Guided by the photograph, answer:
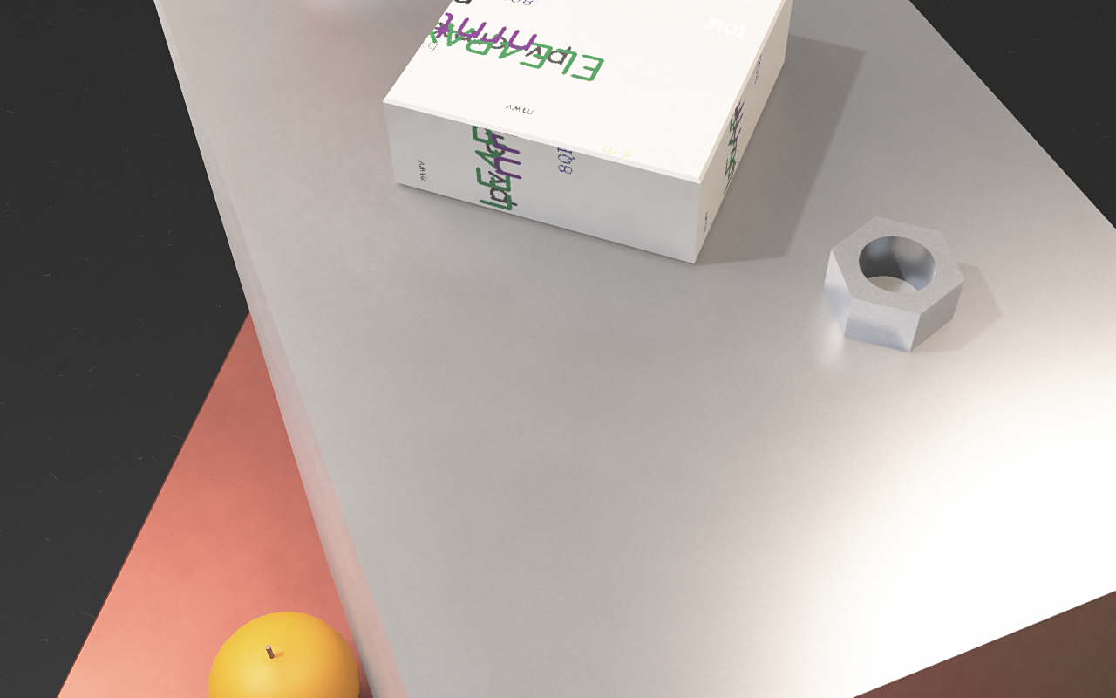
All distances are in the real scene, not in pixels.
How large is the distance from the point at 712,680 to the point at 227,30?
0.23 m

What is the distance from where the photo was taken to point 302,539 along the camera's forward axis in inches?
30.50

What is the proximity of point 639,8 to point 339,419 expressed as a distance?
4.99 inches

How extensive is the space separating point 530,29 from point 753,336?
0.09 m

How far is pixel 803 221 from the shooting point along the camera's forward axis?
33.4 cm

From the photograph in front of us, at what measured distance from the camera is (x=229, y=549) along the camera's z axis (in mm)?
772

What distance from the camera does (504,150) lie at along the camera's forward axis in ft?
1.05

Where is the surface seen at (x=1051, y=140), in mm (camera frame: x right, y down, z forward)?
(710, -300, 1990)

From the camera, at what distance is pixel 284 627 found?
26.35 inches

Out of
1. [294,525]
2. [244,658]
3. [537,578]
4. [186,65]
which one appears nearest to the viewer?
[537,578]

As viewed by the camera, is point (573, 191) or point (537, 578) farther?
point (573, 191)

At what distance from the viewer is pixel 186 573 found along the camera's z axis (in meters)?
0.76

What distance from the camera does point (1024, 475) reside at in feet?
0.94

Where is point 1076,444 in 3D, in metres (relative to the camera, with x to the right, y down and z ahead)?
(0.109, 0.020, 0.292)

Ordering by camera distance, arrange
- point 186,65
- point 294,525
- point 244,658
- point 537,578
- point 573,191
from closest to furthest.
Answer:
1. point 537,578
2. point 573,191
3. point 186,65
4. point 244,658
5. point 294,525

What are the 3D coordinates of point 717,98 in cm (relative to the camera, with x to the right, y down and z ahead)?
(3.7, -5.8, 32.0)

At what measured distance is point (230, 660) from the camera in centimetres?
66.1

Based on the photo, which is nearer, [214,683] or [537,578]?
[537,578]

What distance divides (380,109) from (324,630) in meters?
0.38

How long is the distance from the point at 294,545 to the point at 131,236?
125.2cm

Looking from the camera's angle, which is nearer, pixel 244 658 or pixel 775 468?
pixel 775 468

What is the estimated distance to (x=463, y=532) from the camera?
0.925ft
